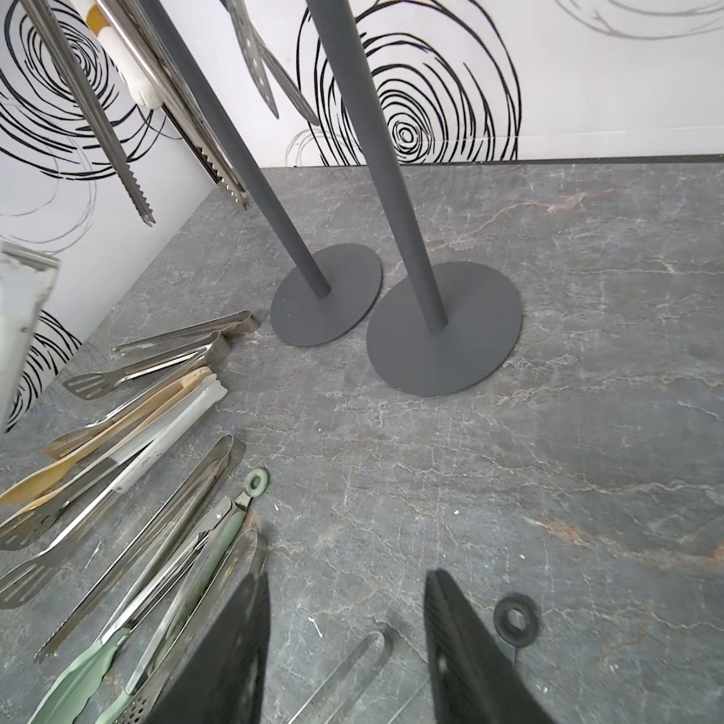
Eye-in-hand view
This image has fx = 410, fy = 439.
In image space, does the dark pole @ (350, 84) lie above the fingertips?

Yes.

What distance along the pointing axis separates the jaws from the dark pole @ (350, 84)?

It's 192 millimeters.

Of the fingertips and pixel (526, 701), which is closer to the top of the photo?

The fingertips are closer to the top edge than pixel (526, 701).

